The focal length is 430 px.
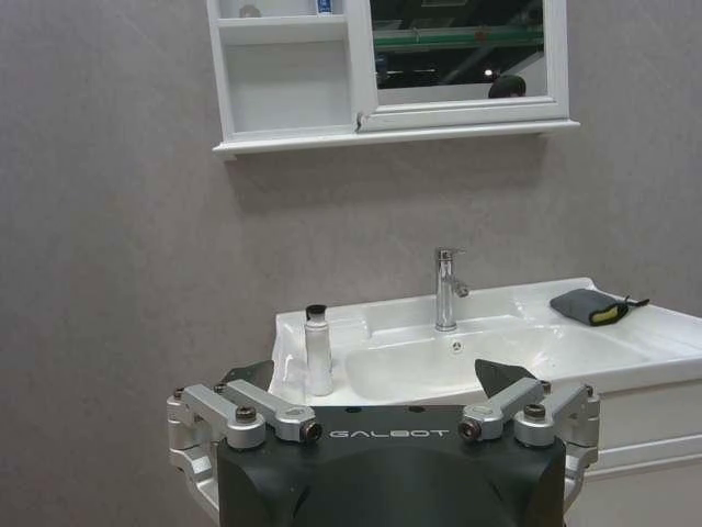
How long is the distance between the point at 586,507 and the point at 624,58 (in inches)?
40.30

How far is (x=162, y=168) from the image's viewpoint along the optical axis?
3.115ft

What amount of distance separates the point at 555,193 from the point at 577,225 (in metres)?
0.104

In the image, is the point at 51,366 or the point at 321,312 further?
the point at 51,366

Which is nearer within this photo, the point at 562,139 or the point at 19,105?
the point at 19,105

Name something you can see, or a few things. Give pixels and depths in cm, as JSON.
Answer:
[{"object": "dark cap", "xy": [316, 310], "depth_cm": 68.4}, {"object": "chrome tap", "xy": [445, 288], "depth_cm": 97.6}]

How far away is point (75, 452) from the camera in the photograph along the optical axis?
3.298ft

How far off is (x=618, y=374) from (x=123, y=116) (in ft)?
3.449

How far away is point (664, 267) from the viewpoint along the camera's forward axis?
3.754 feet

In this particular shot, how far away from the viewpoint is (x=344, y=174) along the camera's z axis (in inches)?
39.32

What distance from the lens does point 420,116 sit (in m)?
0.891

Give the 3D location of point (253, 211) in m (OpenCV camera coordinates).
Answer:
(-0.227, -0.129, 0.984)

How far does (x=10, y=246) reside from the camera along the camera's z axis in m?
0.930

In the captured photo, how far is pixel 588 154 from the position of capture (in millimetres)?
1075

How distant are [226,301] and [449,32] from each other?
772 mm

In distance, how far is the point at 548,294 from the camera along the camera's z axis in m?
1.067

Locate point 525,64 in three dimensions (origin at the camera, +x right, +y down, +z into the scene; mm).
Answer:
(382, -449, 943)
